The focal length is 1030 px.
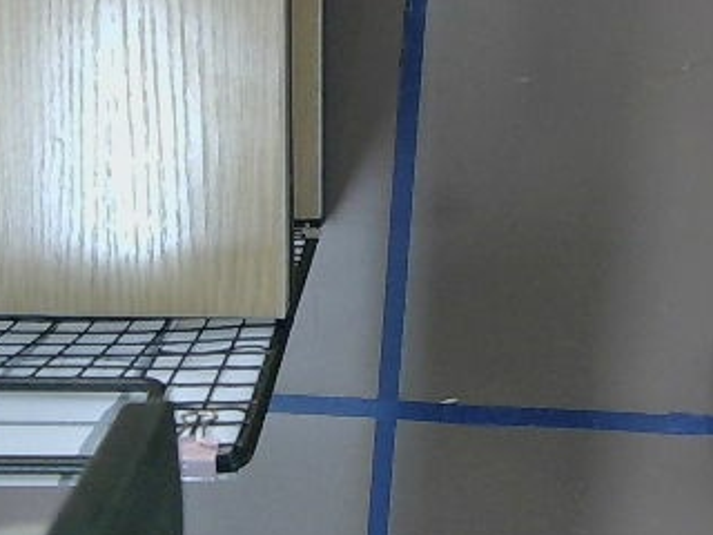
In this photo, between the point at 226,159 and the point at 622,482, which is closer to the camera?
the point at 226,159

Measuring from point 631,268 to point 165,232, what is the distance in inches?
8.47

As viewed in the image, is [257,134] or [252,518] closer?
[257,134]

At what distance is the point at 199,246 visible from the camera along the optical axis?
1.449ft

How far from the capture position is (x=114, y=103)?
0.403 metres

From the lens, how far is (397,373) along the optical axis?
0.495 metres

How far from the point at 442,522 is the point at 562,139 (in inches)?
7.66

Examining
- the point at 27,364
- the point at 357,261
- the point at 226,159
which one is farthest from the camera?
the point at 357,261

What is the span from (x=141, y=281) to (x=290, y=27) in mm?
124

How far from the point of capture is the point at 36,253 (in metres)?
0.417

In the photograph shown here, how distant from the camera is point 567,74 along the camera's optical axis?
465mm

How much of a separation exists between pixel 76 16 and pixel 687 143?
0.275m

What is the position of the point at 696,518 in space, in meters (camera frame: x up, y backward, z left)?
(-0.122, -0.508, -0.166)

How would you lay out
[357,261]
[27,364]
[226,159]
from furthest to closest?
[357,261]
[226,159]
[27,364]

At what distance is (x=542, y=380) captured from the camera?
495 millimetres

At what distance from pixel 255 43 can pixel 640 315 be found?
221 mm

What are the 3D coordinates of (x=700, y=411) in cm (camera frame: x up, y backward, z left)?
(-6.9, -49.6, -16.5)

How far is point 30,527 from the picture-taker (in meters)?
0.509

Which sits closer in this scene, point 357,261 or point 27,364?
point 27,364

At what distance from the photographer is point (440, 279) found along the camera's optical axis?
0.485 metres

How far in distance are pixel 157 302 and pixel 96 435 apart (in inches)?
4.35

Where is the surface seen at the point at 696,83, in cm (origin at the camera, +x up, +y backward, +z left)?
(8.5, -46.4, -15.7)

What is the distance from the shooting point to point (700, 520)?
509 mm
